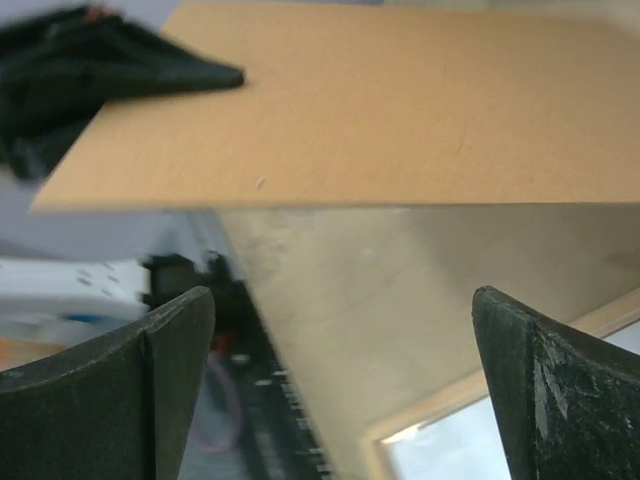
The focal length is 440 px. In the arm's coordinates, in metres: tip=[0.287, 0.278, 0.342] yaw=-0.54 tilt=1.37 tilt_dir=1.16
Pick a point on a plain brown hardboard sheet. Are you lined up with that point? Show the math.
Plain brown hardboard sheet: at (409, 106)
Going straight down, the gripper lands at: (538, 393)
Error right in the image ≈ 0.003 m
Error up in the image ≈ 0.133 m
Image right, in the arm's axes = (cos(yaw), sin(yaw)) = (cos(-0.54), sin(-0.54)) = (0.858, -0.514)
Image up, in the arm's axes = (-sin(yaw), cos(yaw)) = (0.514, 0.858)
Move = error right × image right + error up × image up = 0.003 × (0.858, -0.514) + 0.133 × (0.514, 0.858) = (0.071, 0.113) m
Goal = tip + move = (0.287, 0.278) + (0.071, 0.113) = (0.358, 0.391) m
Distance to move = √(0.071² + 0.113²) = 0.133 m
Lined up (within 0.02 m)? 0.133 ≥ 0.02, so no
